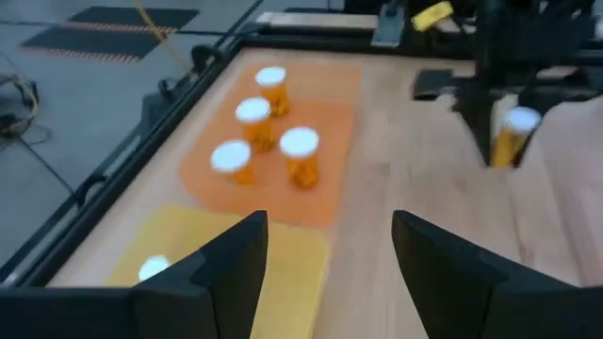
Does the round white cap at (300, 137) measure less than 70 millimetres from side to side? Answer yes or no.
Yes.
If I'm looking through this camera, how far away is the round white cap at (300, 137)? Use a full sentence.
Seen from the camera, the round white cap at (300, 137) lies at a depth of 359 millimetres.
